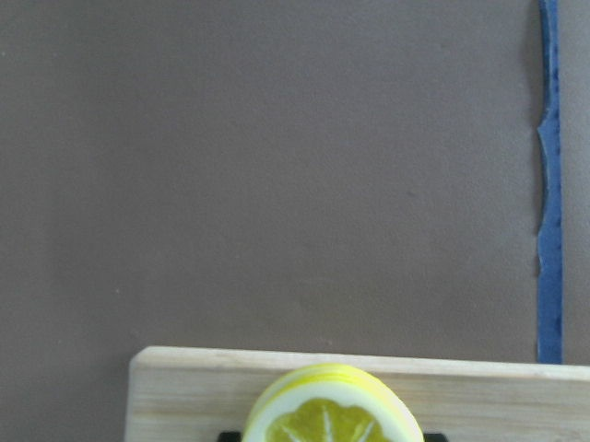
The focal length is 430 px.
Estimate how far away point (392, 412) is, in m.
0.12
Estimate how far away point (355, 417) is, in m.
0.12
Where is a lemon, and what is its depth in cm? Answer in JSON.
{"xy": [324, 402], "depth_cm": 12.4}
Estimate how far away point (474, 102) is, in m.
0.17
